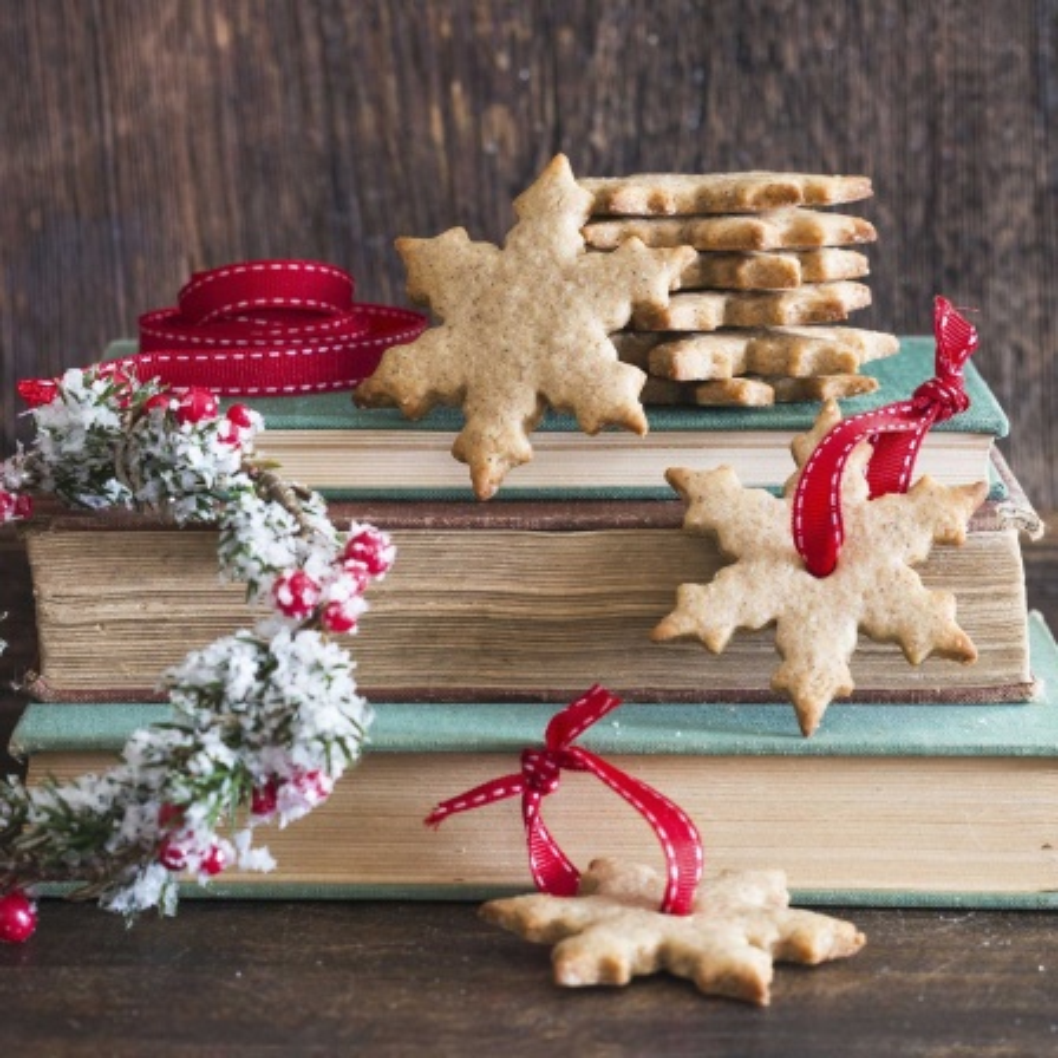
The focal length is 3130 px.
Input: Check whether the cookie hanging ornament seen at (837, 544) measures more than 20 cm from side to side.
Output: No.
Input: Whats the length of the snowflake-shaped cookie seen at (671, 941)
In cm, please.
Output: 7.0 cm.
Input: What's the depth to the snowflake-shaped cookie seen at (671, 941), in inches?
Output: I'd say 22.6 in.
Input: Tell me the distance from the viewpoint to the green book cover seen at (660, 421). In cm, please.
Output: 63.3 cm, roughly.
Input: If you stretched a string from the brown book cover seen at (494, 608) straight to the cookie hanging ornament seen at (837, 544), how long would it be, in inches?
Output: Somewhere around 2.8 in.
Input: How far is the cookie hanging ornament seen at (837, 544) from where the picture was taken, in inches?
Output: The depth is 23.8 in.
